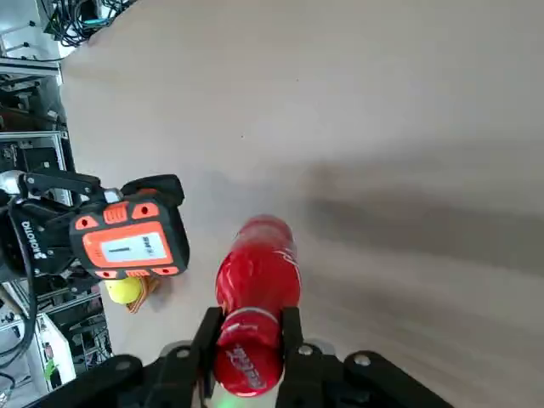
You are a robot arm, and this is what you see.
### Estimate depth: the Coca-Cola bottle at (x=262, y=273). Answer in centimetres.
approximately 17.5 cm

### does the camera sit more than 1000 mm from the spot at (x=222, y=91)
no

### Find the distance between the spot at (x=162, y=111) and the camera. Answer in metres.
approximately 0.694 m

